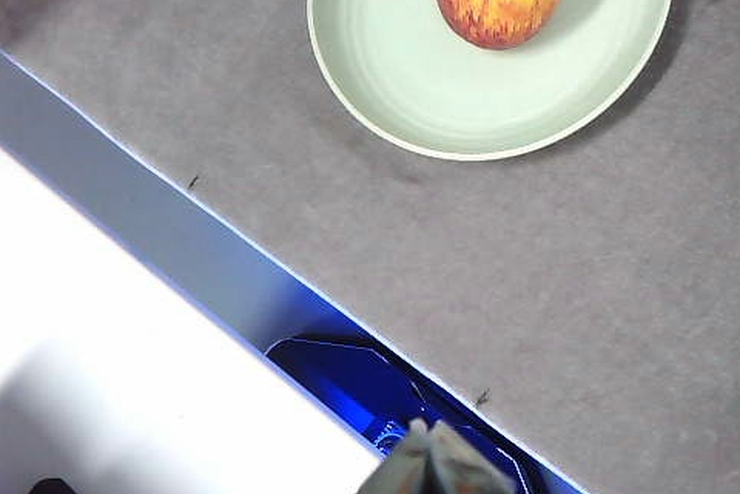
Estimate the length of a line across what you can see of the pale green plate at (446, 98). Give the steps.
Real size ≈ 18.5 cm
Edge pixels: (315, 51), (651, 51)
Apparent size = 651 - 315 = 336 px
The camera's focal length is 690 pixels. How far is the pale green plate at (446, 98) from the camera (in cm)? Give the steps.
Distance from the camera = focal length * real size / apparent size = 690 * 18.5 / 336 = 38.0 cm
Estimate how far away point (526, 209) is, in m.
0.383
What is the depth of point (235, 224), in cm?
41.5
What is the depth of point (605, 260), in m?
0.370
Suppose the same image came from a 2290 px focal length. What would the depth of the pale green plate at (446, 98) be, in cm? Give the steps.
Distance from the camera = focal length * real size / apparent size = 2290 * 18.5 / 336 = 126.1 cm
